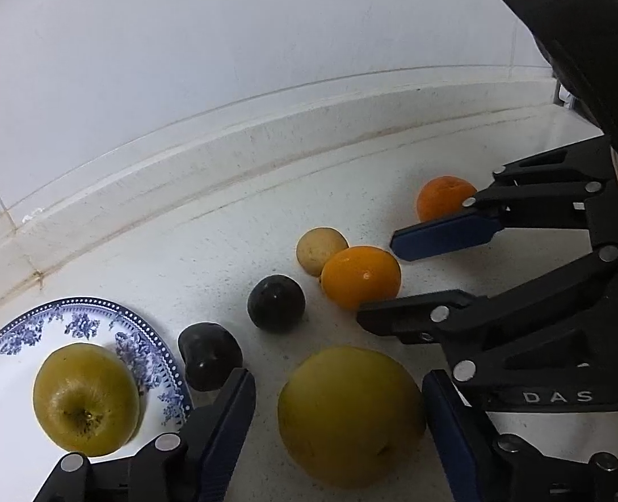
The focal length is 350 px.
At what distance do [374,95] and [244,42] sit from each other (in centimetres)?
13.1

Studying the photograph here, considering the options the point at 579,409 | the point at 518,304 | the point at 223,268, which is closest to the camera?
the point at 579,409

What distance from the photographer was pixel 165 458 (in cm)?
6.7

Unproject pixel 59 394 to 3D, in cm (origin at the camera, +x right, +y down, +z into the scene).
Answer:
(-9.8, 5.1, 10.0)

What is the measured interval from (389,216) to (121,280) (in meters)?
0.187

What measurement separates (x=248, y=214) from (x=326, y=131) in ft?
0.366

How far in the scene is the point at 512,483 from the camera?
0.171ft

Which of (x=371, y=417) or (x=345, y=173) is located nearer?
(x=371, y=417)

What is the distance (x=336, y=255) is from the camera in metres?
0.167

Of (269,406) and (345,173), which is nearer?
(269,406)

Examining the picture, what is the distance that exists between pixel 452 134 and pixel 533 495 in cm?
34.9

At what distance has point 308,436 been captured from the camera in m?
0.092

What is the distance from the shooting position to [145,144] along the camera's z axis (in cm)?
24.2

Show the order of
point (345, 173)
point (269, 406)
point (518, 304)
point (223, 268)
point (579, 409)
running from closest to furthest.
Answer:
point (579, 409) < point (518, 304) < point (269, 406) < point (223, 268) < point (345, 173)

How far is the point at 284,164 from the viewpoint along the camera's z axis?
0.973 ft

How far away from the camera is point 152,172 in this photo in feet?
0.807

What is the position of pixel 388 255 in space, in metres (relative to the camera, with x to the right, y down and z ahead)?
(0.038, 0.002, 0.164)

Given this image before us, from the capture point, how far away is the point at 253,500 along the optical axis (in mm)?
107

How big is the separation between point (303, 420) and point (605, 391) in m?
0.084

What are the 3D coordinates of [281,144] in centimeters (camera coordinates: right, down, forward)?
(-2.4, -9.0, 28.7)

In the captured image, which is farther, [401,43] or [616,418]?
[401,43]

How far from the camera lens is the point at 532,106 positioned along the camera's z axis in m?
0.415

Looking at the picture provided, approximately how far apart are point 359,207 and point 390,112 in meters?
0.140
